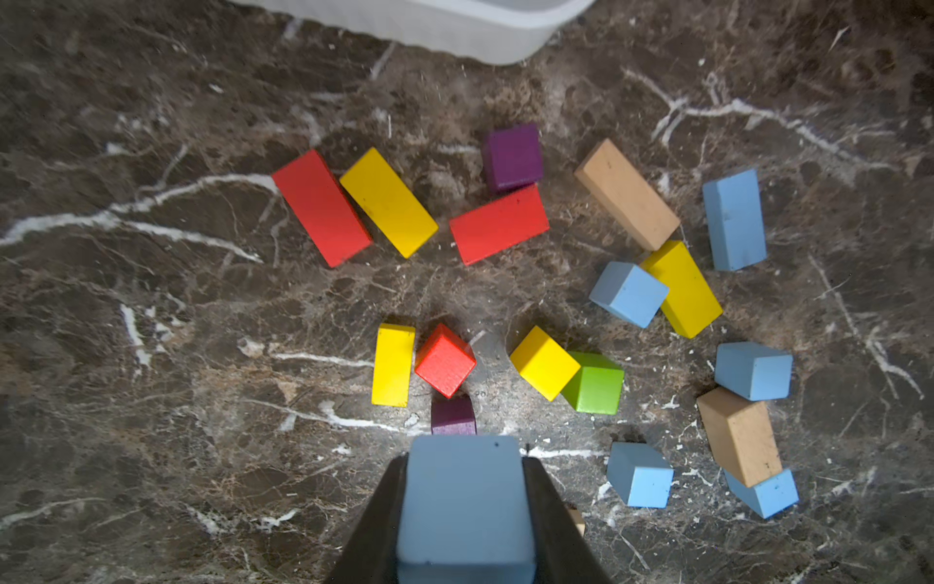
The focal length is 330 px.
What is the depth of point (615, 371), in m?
0.22
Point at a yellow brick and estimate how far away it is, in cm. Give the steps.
Pixel: (687, 293)
Opposite edges: (657, 250), (703, 329)
Size in pixels = sqrt((703 - 657)**2 + (329 - 250)**2) = 91 px
Actual size ~ 6.4 cm
Distance from the camera = focal length * actual size / size in pixels = 330 * 6.4 / 91 = 23.2 cm
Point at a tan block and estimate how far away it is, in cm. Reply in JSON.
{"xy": [740, 434], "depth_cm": 23.2}
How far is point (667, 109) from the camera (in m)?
0.22
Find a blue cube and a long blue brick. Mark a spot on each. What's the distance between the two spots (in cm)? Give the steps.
Blue cube: pixel (628, 293), depth ~ 20.8 cm
Long blue brick: pixel (733, 220), depth ~ 22.3 cm
Offset in the image plane ~ 9.3 cm
Depth offset = 22.3 - 20.8 = 1.5 cm
Total distance = sqrt(offset in the image plane**2 + depth offset**2) = sqrt(9.3**2 + 1.5**2) = 9.4 cm
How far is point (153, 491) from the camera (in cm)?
22.9
